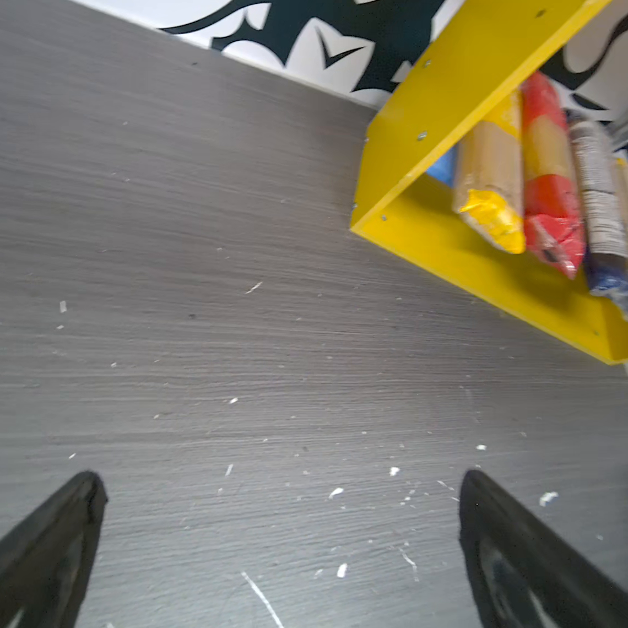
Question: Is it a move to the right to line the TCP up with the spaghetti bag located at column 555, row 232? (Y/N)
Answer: Y

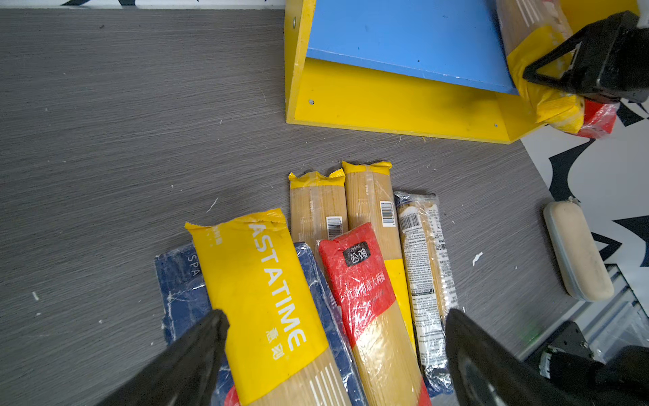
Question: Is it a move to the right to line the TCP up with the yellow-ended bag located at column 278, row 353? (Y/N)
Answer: N

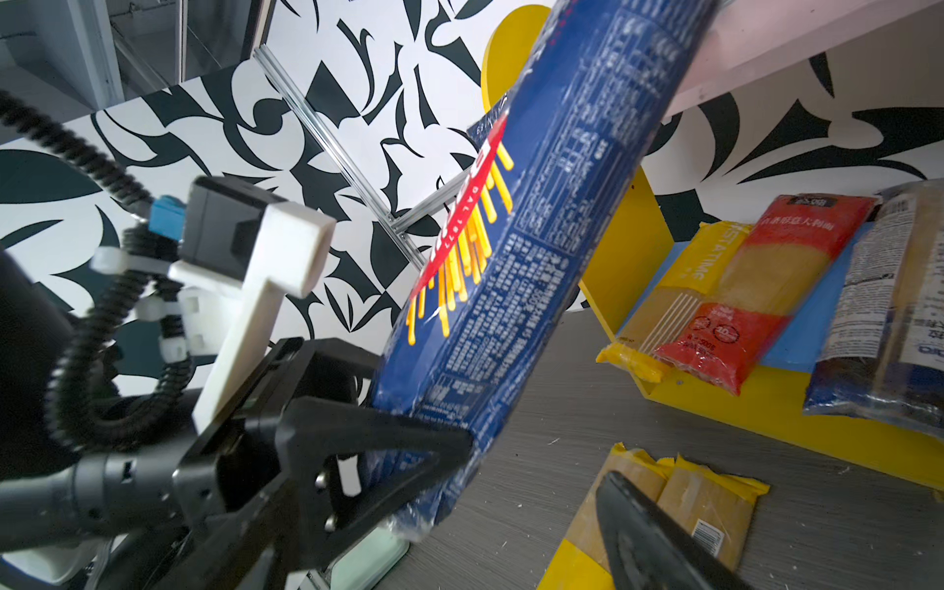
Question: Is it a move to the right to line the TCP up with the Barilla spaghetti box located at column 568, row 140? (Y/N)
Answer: Y

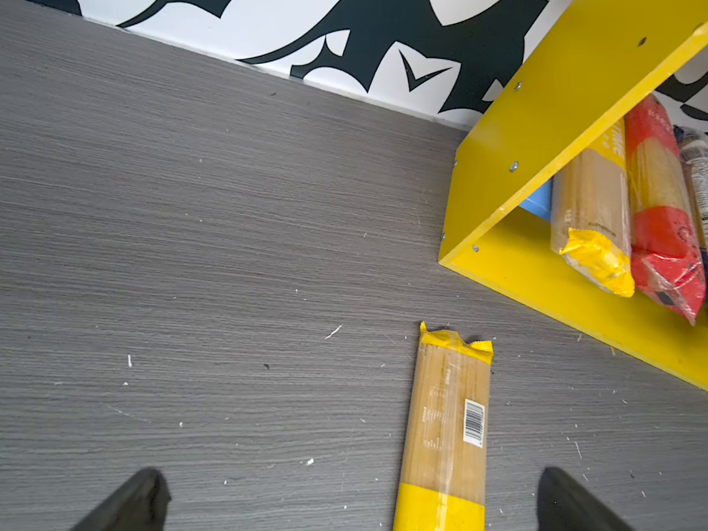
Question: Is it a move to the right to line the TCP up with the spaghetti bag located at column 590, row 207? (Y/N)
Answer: Y

